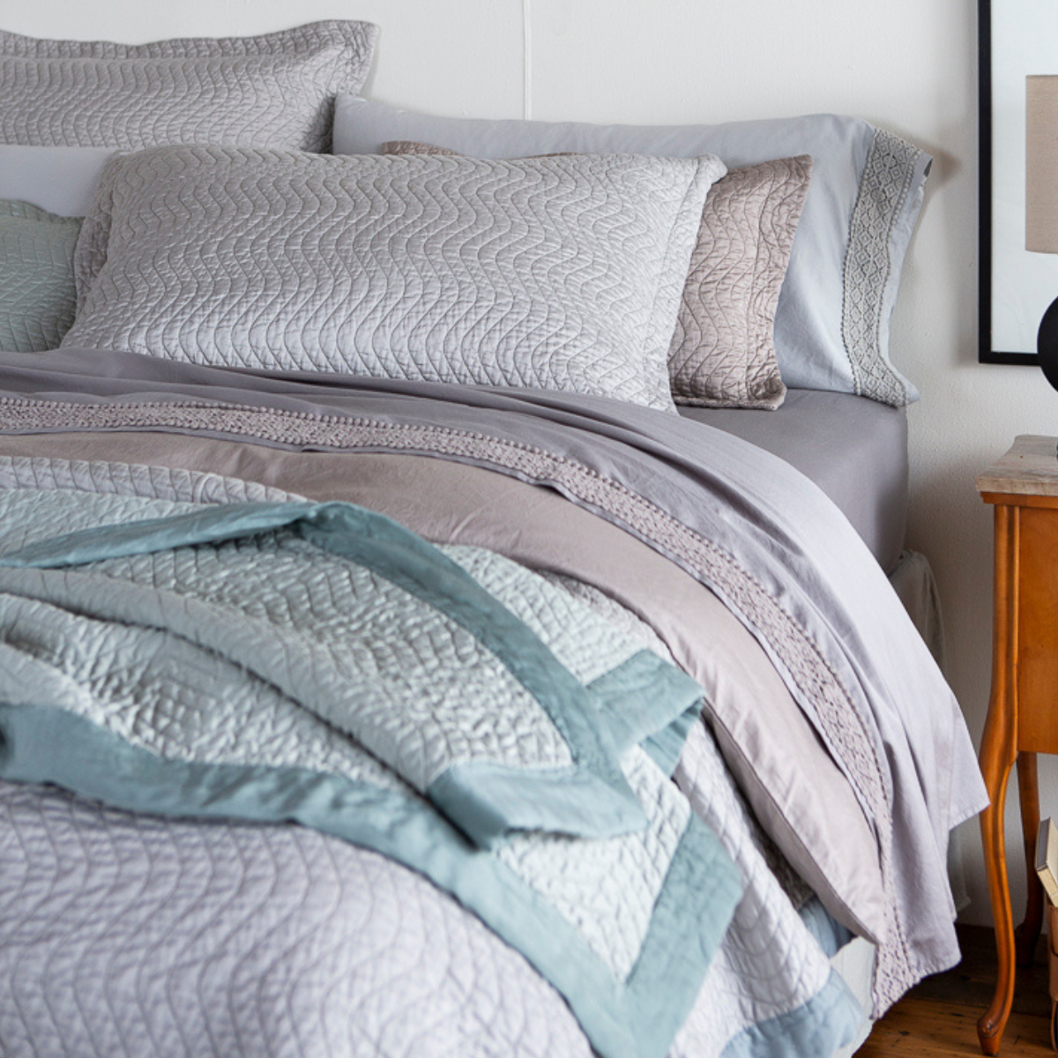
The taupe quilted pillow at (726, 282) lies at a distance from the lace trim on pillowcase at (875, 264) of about 0.25 m.
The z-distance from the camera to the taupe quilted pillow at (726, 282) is 2.58 m.
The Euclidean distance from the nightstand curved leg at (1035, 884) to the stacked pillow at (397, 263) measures 1.16 m.
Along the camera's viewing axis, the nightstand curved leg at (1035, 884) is 2.67 m out.
